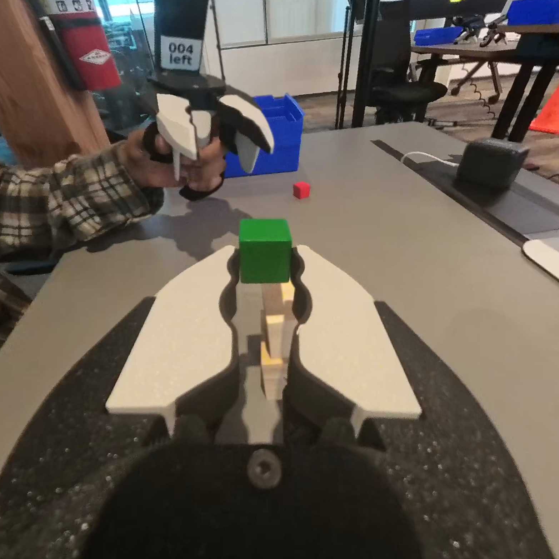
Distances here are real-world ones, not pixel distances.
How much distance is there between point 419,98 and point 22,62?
7.671 ft

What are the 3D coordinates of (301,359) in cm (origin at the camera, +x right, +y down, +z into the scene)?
(0.5, 2.0, 7.5)

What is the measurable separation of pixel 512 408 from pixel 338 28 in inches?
222.10

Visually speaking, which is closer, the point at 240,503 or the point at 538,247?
the point at 240,503

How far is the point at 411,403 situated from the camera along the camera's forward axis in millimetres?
67

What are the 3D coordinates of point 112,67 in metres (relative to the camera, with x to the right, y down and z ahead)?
(-0.405, -0.513, 0.658)

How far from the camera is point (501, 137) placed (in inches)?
86.62

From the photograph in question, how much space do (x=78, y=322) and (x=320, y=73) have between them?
17.816ft

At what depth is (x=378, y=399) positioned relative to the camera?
0.219 feet

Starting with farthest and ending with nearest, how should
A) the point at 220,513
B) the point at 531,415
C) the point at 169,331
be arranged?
the point at 531,415 > the point at 169,331 > the point at 220,513

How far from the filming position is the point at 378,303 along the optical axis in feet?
0.315

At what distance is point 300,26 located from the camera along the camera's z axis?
4139mm

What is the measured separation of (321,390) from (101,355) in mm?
55

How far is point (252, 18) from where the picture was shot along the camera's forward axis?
12.977 feet

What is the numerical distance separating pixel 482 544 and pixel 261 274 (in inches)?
4.50

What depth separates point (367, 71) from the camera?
3.861 ft

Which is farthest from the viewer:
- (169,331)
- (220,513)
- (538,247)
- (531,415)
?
(538,247)

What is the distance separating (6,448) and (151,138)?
10.95 inches

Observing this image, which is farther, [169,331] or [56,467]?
[169,331]

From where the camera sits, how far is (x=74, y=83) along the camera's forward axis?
2.036 feet

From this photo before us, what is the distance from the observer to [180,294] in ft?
0.307

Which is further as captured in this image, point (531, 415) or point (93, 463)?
point (531, 415)

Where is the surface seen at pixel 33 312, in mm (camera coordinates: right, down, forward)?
(-275, 36, 307)
